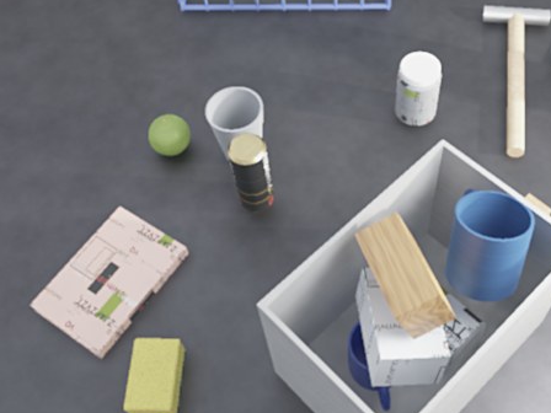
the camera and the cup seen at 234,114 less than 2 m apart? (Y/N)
Y
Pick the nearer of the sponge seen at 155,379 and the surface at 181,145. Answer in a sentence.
Between the sponge seen at 155,379 and the surface at 181,145, the lens is nearest to the sponge seen at 155,379.
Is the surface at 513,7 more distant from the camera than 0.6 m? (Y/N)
Y
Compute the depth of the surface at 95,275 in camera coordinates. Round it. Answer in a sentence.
Measured from the camera, the surface at 95,275 is 1.03 m away.
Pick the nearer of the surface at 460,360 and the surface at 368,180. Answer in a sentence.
Between the surface at 460,360 and the surface at 368,180, the one closer to the camera is the surface at 460,360.
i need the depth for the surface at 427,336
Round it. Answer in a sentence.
In camera coordinates, the surface at 427,336 has a depth of 0.80 m.
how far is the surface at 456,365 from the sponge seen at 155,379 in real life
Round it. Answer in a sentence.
A string stretched from the sponge seen at 155,379 to the surface at 456,365 would measure 0.39 m.
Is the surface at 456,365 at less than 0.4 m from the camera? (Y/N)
N
